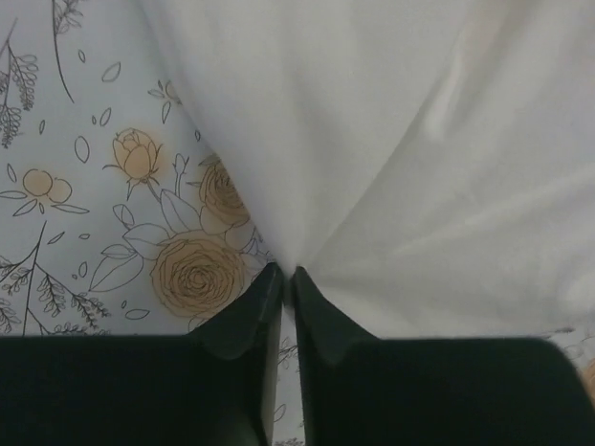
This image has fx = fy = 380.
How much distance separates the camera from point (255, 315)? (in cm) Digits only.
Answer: 9.1
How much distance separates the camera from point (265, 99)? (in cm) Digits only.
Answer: 14.9
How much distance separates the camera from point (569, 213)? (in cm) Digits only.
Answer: 18.3
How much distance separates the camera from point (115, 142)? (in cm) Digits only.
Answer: 14.2
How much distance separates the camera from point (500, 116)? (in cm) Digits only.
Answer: 16.8
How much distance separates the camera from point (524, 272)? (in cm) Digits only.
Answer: 18.3
